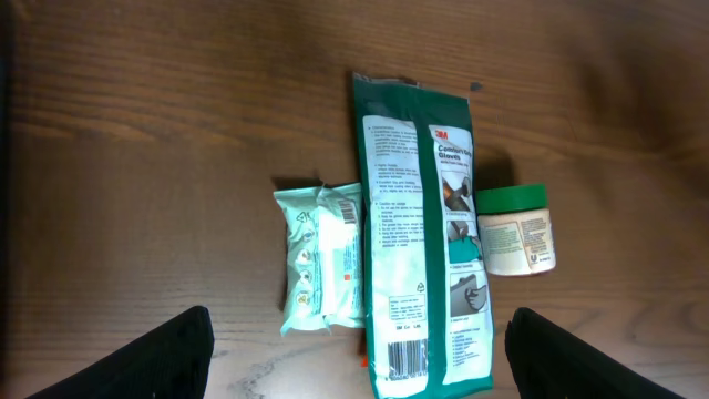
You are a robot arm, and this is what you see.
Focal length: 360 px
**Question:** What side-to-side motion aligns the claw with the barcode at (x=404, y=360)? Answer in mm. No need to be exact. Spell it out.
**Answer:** right by thirty-nine millimetres

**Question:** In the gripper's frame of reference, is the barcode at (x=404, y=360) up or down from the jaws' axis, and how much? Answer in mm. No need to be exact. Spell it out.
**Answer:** down by one hundred seventy-five millimetres

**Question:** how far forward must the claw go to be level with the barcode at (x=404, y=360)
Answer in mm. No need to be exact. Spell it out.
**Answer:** one hundred thirty-five millimetres

